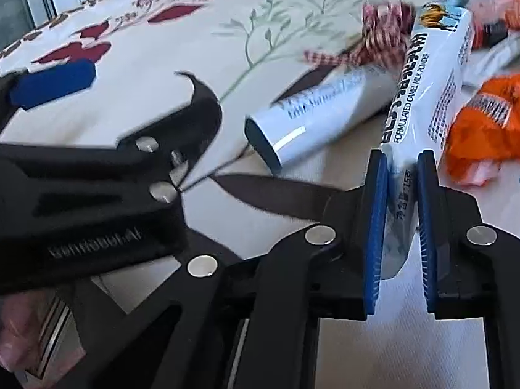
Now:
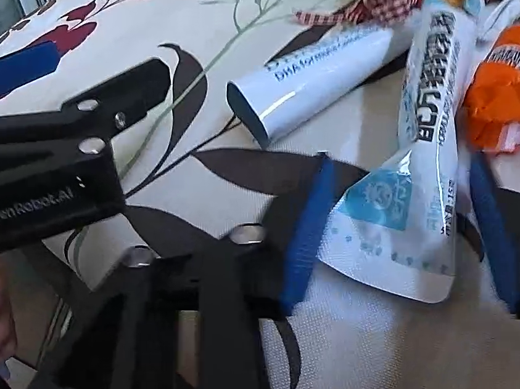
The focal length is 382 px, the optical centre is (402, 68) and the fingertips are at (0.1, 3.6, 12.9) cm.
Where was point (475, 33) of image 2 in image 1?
[462, 78]
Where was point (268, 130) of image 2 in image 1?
[281, 160]
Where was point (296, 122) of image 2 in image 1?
[305, 154]
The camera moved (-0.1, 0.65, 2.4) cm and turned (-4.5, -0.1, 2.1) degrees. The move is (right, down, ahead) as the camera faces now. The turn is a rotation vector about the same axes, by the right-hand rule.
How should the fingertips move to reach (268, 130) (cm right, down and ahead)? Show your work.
Same point in image 1: (281, 160)
Lens distortion: small
With the camera's turn undone = (281, 160) rotated by (4.5, 0.1, -2.1) degrees = (287, 133)
Parallax in x = 287 - 268 = 19 px
Pixels from centre = 287 - 402 = -115 px
Depth = (focal length · move right - pixels from centre · move ahead) / parallax = (382 · (-0.1) - (-115) · 2.4) / 19 = (-38.2 - (-276)) / 19 = 237.8 / 19 = 12.5 cm
Right of the camera ≈ -4.6 cm
Down from the camera ≈ 2.1 cm
From the fingertips = (right, down, depth) - fingertips = (-4.6, 2.1, 12.5) - (0.1, 3.6, 12.9) = (-4.7, -1.5, -0.4) cm
Would closing now pinch that exact spot? maybe
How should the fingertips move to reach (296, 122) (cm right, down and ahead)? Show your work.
Same point in image 1: (305, 154)
Lens distortion: too large to triangulate
Estimated depth ≈ 14.6 cm
Right of the camera ≈ -4.2 cm
Down from the camera ≈ 2.1 cm
From the fingertips = (right, down, depth) - fingertips = (-4.2, 2.1, 14.6) - (0.1, 3.6, 12.9) = (-4.3, -1.5, 1.7) cm
Would closing now pinch that exact spot? no
